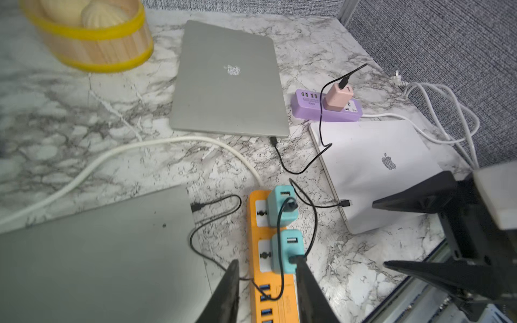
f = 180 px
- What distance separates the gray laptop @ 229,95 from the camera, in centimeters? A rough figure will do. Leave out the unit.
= 34
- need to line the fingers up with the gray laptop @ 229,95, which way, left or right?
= left
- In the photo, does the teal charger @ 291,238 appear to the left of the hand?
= No
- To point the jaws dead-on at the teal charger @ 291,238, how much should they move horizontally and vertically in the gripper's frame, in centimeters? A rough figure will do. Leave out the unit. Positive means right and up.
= (3, -6)
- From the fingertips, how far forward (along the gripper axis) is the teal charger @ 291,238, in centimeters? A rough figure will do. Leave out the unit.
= 8
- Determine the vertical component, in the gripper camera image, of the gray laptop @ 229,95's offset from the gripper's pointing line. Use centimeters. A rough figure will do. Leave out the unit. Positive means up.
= 4
